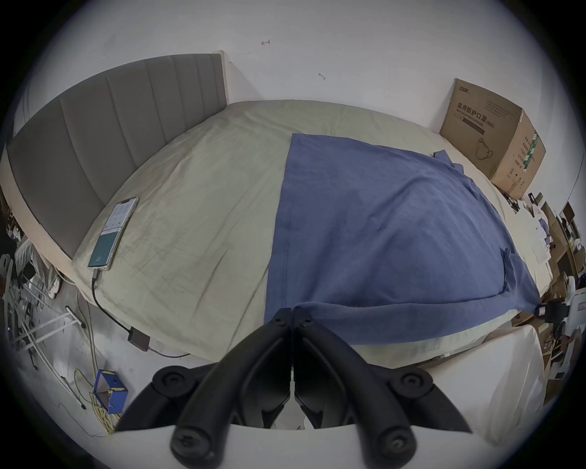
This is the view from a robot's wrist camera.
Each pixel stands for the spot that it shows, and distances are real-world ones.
How much distance lies between pixel (341, 269) and pixel (356, 318), point to point? Answer in a sentence.
Answer: Pixel (356, 318) lies at a distance from pixel (341, 269) of about 2.4 inches.
Guess how far pixel (356, 318) is from the lens. Answer in a sentence.
Answer: From where the picture was taken, pixel (356, 318) is about 5.3 inches away.
Please tell me the depth of pixel (247, 216) as seen from the camera. Answer in a sentence.
Answer: The depth at pixel (247, 216) is 9.3 inches.
